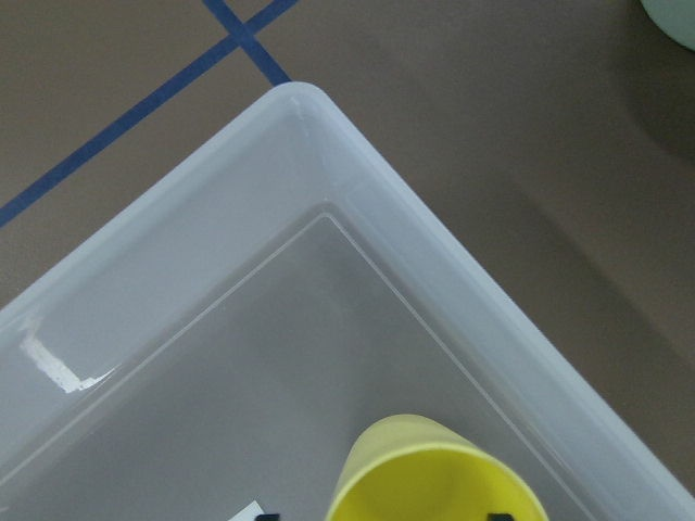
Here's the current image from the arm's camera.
[request] Q: distance between the point at (225, 401) and the yellow cup seen at (434, 482)? Roughly is fine. Reply in plain English.
[reply] The point at (225, 401) and the yellow cup seen at (434, 482) are 11 centimetres apart.
[request] Farther one, the point at (478, 159) or the point at (73, 340)? Reply in plain English.
[reply] When the point at (478, 159) and the point at (73, 340) are compared by camera distance, the farther is the point at (478, 159).
[request] How much farther off is the point at (55, 83) than the yellow cup seen at (434, 482)? Roughly is fine. Reply in plain English.
[reply] The extra depth of the point at (55, 83) over the yellow cup seen at (434, 482) is 6 centimetres.
[request] Could you work out the distance between the point at (559, 342) and the point at (55, 83)? Roughly is fine. Reply in plain English.
[reply] Between the point at (559, 342) and the point at (55, 83), the distance is 32 centimetres.
[request] What's the camera's distance to the point at (206, 256)? Roughly is fine. Reply in plain English.
[reply] In camera coordinates, the point at (206, 256) has a depth of 24 centimetres.
[request] How far does the point at (270, 497) lie from the point of view of this shot? Roughly is fine. Reply in plain English.
[reply] From where the picture was taken, the point at (270, 497) is about 25 centimetres away.
[request] the camera and the point at (225, 401) less than 14 centimetres apart?
[reply] nope
